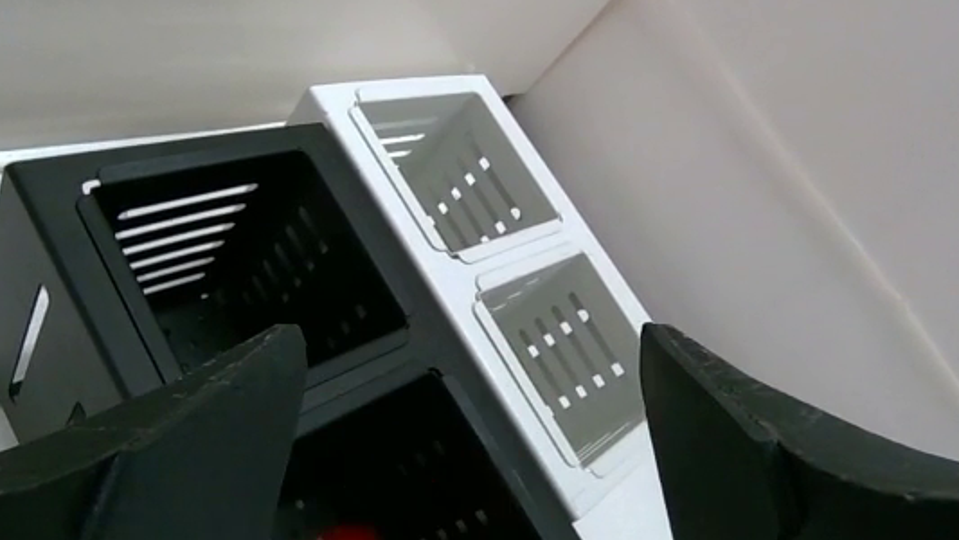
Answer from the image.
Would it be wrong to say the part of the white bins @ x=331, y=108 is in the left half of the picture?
No
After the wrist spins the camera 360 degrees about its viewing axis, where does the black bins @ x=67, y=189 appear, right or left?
Left
